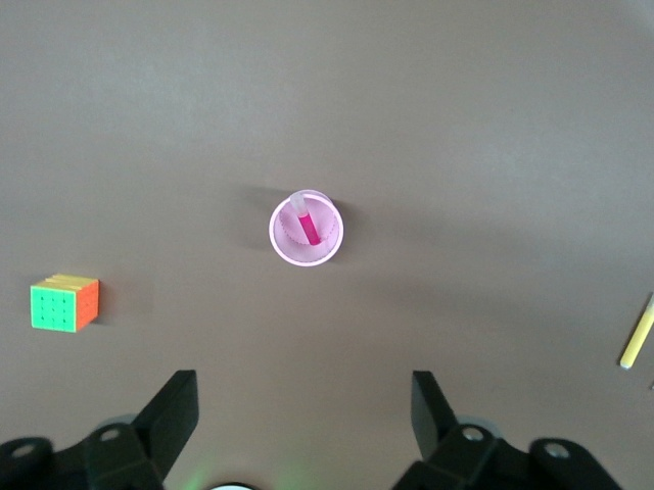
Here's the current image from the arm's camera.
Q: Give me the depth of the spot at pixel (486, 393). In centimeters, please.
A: 65.6 centimeters
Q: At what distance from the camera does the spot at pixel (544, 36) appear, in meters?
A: 0.528 meters
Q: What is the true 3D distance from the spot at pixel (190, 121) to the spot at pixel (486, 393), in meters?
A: 0.625 meters
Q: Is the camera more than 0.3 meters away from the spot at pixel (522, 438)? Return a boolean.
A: true
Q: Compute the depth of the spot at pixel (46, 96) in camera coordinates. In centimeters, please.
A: 52.5 centimeters
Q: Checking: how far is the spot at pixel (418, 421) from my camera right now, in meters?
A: 0.139 meters
